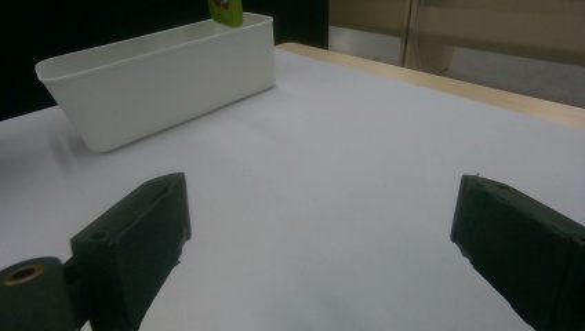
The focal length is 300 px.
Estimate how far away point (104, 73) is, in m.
0.307
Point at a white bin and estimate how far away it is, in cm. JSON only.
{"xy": [134, 86], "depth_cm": 33.1}
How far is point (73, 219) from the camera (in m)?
0.267
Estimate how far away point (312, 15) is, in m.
1.143
